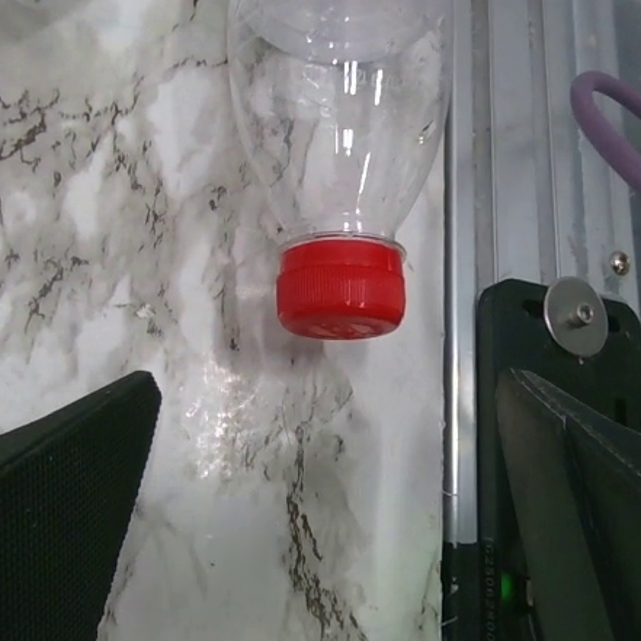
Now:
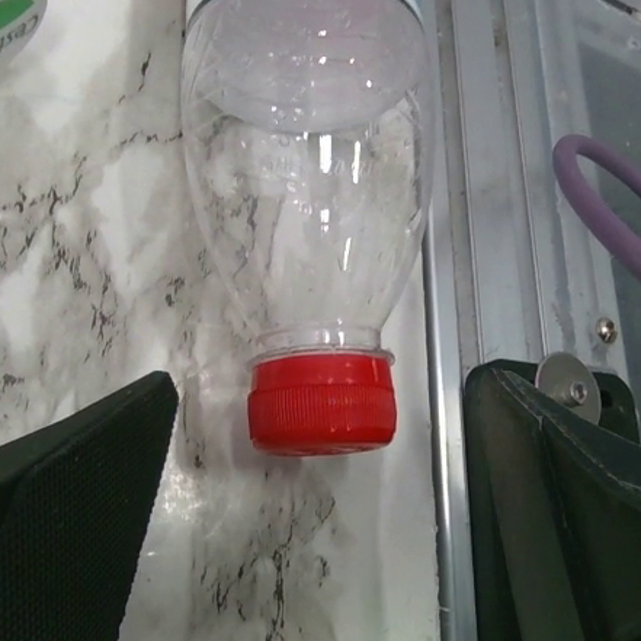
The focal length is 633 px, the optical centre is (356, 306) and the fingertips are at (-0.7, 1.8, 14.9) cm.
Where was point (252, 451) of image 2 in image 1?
[280, 330]
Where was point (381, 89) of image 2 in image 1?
[411, 22]
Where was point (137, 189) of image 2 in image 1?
[187, 107]
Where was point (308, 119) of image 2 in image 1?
[341, 51]
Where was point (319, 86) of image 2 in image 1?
[353, 22]
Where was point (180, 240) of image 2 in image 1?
[224, 154]
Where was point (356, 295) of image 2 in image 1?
[374, 198]
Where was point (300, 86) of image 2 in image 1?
[335, 20]
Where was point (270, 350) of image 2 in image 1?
[297, 238]
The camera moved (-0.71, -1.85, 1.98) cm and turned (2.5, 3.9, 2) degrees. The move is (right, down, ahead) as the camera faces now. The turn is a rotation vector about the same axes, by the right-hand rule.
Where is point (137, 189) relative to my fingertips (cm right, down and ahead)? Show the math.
Same point in image 1: (187, 107)
Lens distortion: small
With the camera's turn undone = (187, 107) rotated by (-2.5, -3.9, -2) degrees = (136, 140)
Shift in y = 140 - 189 = -49 px
Pixels from centre = 140 - 306 = -166 px
Depth = (focal length * move down - pixels from centre * move ahead) / shift = (633 * (-1.85) - (-166) * 1.98) / (-49) = (-1171.05 - (-328.68)) / (-49) = -842.37 / (-49) = 17.2 cm
Right of the camera = (x - centre x) * depth / focal length = (137 - 356) * 17.2 / 633 = -6.0 cm
Down from the camera = (y - centre y) * depth / focal length = (189 - 306) * 17.2 / 633 = -3.2 cm
Offset = (right, down, depth) - fingertips = (-6.0, -3.2, 17.2) - (-0.7, 1.8, 14.9) = (-5.3, -5.0, 2.3) cm
Would closing now pinch that exact spot? no
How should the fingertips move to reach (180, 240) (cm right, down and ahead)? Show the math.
Same point in image 1: (224, 154)
Lens distortion: small
With the camera's turn undone = (224, 154) rotated by (-2.5, -3.9, -2) degrees = (175, 186)
Shift in y = 186 - 240 = -54 px
Pixels from centre = 186 - 306 = -120 px
Depth = (focal length * move down - pixels from centre * move ahead) / shift = (633 * (-1.85) - (-120) * 1.98) / (-54) = (-1171.05 - (-237.6)) / (-54) = -933.45 / (-54) = 17.3 cm
Right of the camera = (x - centre x) * depth / focal length = (180 - 356) * 17.3 / 633 = -4.8 cm
Down from the camera = (y - centre y) * depth / focal length = (240 - 306) * 17.3 / 633 = -1.8 cm
Offset = (right, down, depth) - fingertips = (-4.8, -1.8, 17.3) - (-0.7, 1.8, 14.9) = (-4.1, -3.6, 2.4) cm
Would closing now pinch that exact spot? no
